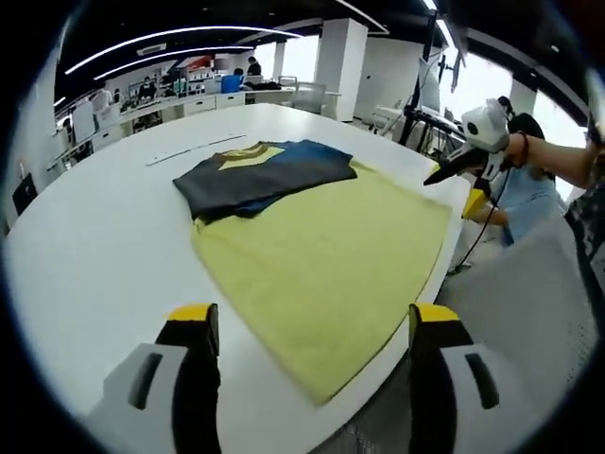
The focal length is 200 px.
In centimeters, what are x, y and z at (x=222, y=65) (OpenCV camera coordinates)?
(-217.4, -386.7, 338.4)

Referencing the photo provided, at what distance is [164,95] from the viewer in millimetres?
3162

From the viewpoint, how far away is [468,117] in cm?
21.5

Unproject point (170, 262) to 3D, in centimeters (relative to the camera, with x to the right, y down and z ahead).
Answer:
(-15.6, 4.3, 18.0)

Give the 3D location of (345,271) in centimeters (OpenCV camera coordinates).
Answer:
(3.5, 5.0, 20.2)

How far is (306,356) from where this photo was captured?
0.13 metres

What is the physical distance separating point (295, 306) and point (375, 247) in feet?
0.40

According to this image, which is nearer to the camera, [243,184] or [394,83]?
[243,184]

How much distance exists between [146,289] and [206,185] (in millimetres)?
192

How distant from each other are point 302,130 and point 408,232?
0.49m

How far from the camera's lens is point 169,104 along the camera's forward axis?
1.60m

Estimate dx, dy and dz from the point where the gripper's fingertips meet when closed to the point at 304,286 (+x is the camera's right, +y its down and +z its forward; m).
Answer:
(-0.004, 0.008, 0.059)

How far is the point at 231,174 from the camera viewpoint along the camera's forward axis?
0.32 m

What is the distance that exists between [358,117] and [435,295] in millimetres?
5461

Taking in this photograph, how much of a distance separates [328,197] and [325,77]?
4.58 meters

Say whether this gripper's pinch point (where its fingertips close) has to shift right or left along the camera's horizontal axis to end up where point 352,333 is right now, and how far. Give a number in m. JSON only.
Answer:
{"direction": "right", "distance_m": 0.037}

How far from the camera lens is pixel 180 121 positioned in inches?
27.09

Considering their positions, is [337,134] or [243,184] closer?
[243,184]

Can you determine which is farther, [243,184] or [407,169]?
[407,169]

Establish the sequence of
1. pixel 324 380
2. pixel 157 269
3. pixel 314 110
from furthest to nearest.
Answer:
pixel 314 110 → pixel 157 269 → pixel 324 380

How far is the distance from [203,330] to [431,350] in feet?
0.34

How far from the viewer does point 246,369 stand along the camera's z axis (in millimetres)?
118

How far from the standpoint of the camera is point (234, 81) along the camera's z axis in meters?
1.89

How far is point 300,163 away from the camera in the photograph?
377 mm

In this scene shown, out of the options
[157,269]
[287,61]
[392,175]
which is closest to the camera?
[157,269]

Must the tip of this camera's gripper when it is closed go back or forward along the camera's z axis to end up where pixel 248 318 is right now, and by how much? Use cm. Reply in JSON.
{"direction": "forward", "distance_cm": 2.7}

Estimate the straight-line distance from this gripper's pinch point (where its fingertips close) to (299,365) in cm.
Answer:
5.9
